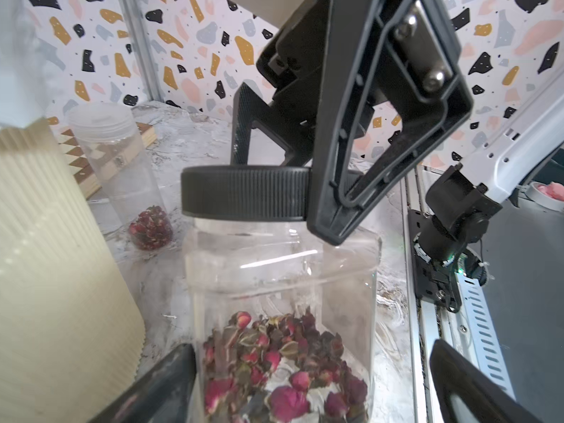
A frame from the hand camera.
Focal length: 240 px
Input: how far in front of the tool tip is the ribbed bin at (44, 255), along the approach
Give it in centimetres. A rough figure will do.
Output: Looks like 4 centimetres.
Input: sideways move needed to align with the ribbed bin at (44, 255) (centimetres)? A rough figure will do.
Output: Roughly 14 centimetres left for the ribbed bin at (44, 255).
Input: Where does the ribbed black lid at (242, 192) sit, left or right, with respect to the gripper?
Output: My answer: left.
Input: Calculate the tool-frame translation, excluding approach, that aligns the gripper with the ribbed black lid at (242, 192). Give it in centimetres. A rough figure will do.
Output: Aligning the claw with the ribbed black lid at (242, 192) in the end effector's frame takes 2 centimetres left and 6 centimetres up.
